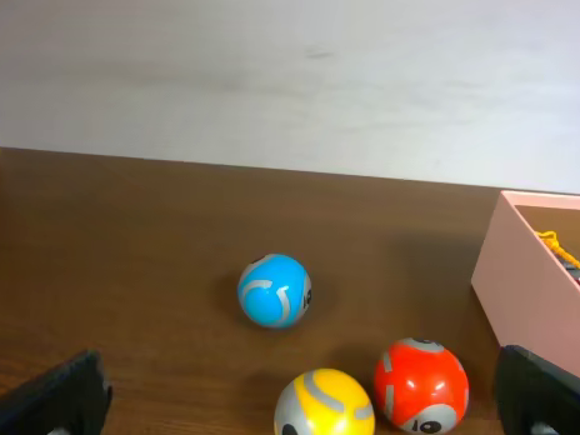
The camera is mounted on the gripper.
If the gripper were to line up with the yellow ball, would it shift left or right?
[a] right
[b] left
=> a
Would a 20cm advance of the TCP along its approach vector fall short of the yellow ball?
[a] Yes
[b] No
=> b
